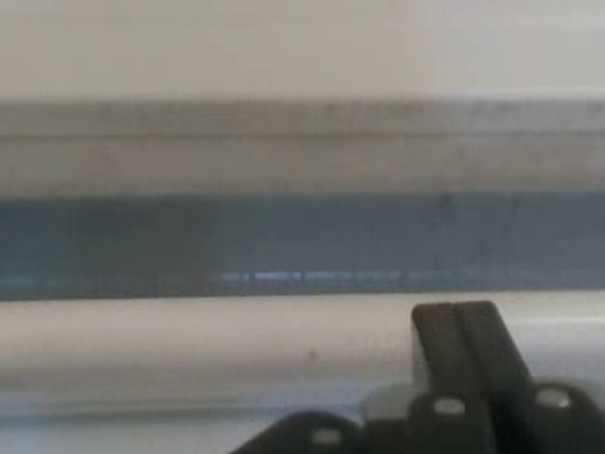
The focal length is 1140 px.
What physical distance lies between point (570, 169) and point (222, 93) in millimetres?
91

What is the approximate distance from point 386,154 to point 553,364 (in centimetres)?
6.1

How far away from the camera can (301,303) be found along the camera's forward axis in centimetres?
24.8

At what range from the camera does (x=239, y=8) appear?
0.26 m

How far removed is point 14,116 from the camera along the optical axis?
0.25 m

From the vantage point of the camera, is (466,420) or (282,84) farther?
(282,84)

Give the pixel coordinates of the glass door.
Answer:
[218,246]

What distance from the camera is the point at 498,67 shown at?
256mm

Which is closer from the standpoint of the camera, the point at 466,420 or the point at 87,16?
the point at 466,420

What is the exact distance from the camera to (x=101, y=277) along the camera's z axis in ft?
1.75

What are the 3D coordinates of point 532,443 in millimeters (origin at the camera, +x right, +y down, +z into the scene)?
(26, 25, 133)

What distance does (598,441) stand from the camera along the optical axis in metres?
0.13

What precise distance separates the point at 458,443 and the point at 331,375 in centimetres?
12.1

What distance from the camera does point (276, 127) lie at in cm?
25.8

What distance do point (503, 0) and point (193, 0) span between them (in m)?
0.07

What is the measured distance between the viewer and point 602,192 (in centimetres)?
29.6

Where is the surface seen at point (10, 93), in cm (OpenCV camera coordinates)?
(-6.3, -2.9, 24.2)

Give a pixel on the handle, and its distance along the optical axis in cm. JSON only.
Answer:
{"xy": [29, 343], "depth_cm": 23.7}

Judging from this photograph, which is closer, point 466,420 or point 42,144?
point 466,420
